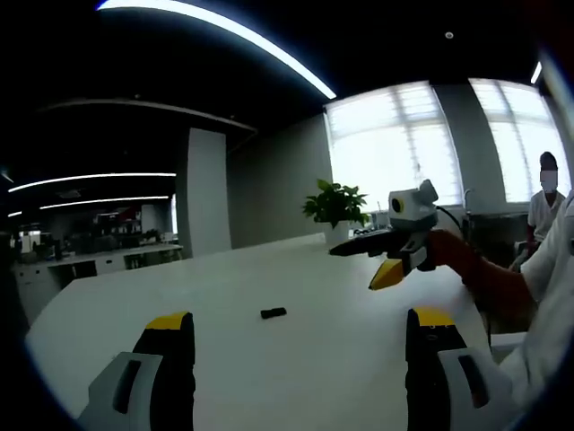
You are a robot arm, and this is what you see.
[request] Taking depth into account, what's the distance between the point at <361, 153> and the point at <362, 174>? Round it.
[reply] 28 centimetres
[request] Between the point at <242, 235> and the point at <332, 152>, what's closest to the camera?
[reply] the point at <332, 152>
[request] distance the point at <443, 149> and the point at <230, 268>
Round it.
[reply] 248 centimetres
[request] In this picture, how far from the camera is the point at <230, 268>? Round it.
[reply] 64 centimetres
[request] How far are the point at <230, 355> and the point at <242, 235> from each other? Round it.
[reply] 354 centimetres
